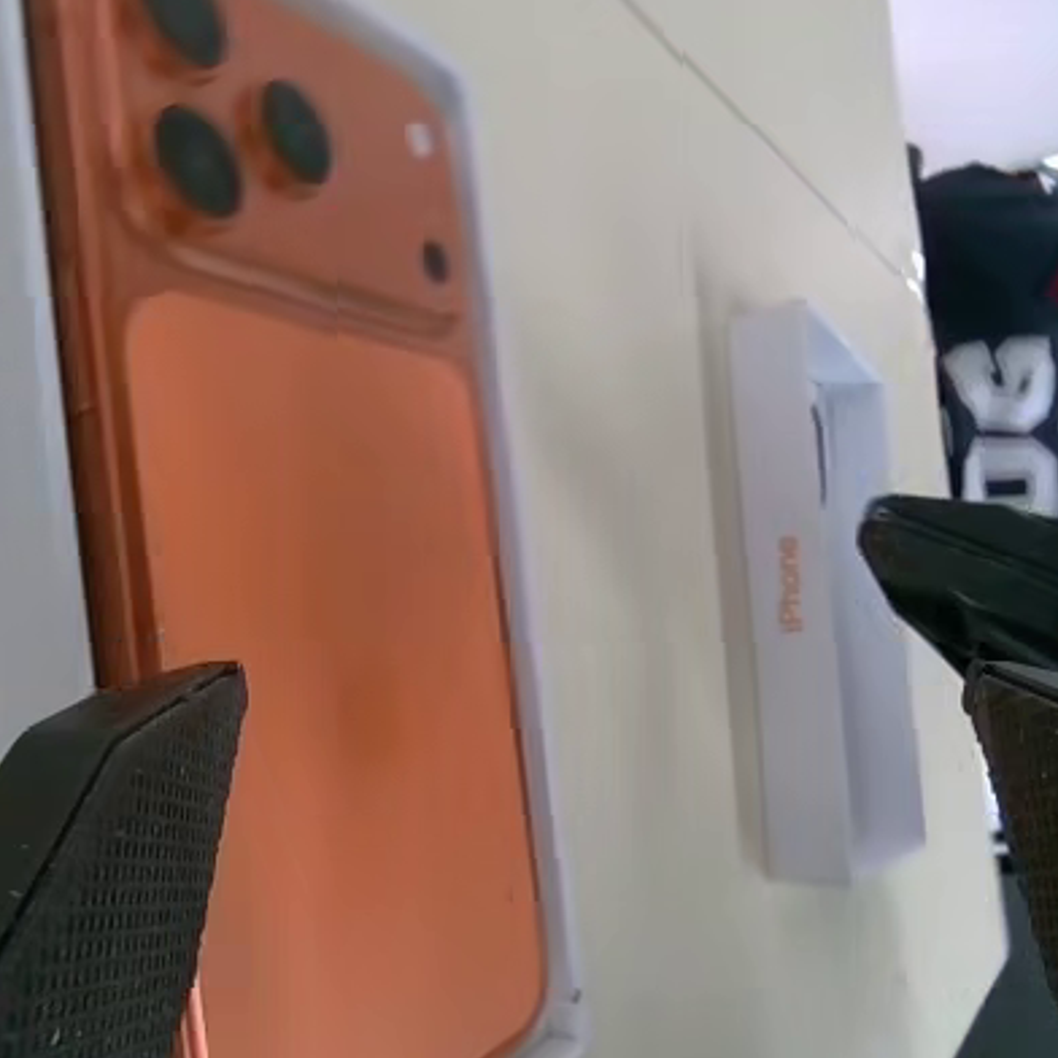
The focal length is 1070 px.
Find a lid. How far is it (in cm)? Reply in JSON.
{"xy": [824, 603], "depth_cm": 35.1}
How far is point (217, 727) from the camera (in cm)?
9.7
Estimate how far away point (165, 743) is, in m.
0.083
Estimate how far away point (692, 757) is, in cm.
31.4
